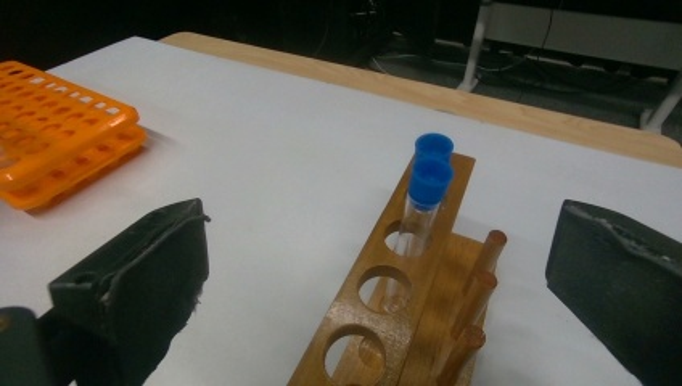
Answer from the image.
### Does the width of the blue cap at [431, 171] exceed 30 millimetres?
Nope

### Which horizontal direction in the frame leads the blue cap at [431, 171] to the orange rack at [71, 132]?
Left

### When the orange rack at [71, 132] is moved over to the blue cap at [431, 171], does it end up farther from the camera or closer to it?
Closer

